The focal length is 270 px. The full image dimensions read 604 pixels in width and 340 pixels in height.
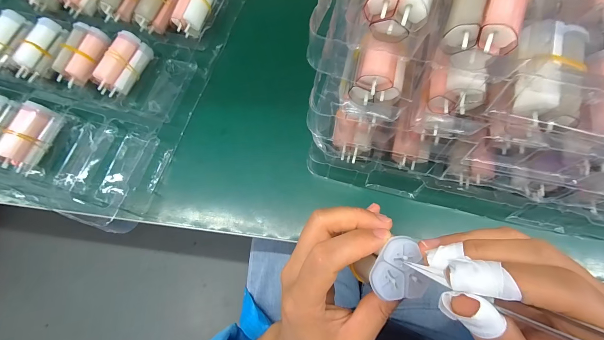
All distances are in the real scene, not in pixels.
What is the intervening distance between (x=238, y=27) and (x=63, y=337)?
3.193ft

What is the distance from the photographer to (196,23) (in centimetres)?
30.1

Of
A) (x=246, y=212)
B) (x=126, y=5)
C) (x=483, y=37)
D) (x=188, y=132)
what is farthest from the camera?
(x=126, y=5)

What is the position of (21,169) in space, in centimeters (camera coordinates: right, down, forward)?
(-26.9, 0.0, 25.6)

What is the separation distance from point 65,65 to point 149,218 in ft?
0.619

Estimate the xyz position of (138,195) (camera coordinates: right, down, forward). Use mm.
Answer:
(-158, 25, 257)

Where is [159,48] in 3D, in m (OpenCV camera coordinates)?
(-0.161, -0.136, 0.300)

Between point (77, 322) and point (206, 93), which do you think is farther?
point (77, 322)

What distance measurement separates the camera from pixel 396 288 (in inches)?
5.99

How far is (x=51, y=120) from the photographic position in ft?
0.889

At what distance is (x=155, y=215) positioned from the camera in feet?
0.846

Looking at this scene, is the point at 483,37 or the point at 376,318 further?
the point at 376,318

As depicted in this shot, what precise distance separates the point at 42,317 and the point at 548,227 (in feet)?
3.666

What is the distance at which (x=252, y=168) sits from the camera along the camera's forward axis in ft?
0.885

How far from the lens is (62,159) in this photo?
278 mm

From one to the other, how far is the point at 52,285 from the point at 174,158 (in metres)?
0.874

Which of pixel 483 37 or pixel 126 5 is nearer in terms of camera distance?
pixel 483 37

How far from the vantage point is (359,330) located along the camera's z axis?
0.555 feet

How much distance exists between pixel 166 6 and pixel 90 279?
0.845 metres

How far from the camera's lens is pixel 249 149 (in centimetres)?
27.7

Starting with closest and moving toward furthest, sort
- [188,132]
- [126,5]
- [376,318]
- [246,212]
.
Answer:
[376,318], [246,212], [188,132], [126,5]

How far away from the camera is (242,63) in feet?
0.993

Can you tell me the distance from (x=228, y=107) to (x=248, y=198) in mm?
104
